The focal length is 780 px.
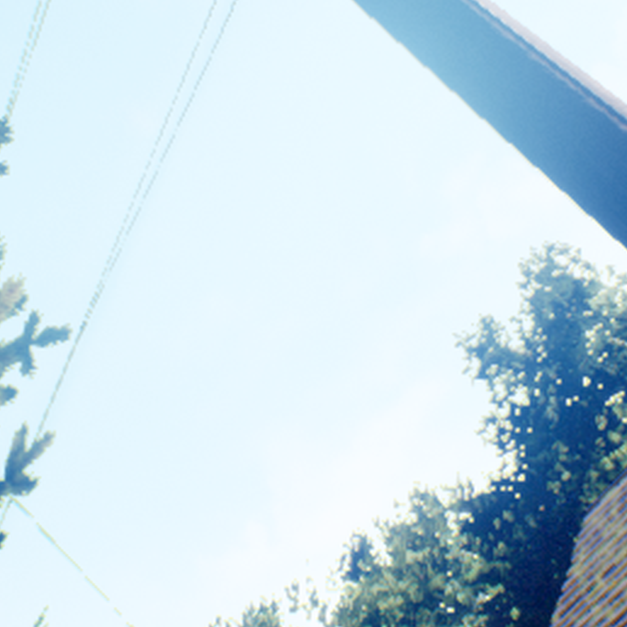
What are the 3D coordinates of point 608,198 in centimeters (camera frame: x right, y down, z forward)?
(55, -22, 142)

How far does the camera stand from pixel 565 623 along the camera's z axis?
26.2m

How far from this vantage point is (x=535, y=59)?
5.00 feet

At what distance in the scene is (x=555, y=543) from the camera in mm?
72666

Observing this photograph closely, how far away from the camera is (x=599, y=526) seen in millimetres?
26819

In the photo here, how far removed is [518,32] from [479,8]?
10cm

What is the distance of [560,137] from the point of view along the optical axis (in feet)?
4.81

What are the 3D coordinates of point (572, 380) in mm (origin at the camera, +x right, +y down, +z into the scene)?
(25477, 5672, 78831)

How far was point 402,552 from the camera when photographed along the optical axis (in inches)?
3145

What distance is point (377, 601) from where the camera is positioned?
8219 cm

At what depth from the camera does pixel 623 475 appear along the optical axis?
26.8 meters

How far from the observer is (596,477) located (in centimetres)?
7343

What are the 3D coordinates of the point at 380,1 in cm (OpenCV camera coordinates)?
(16, -76, 176)
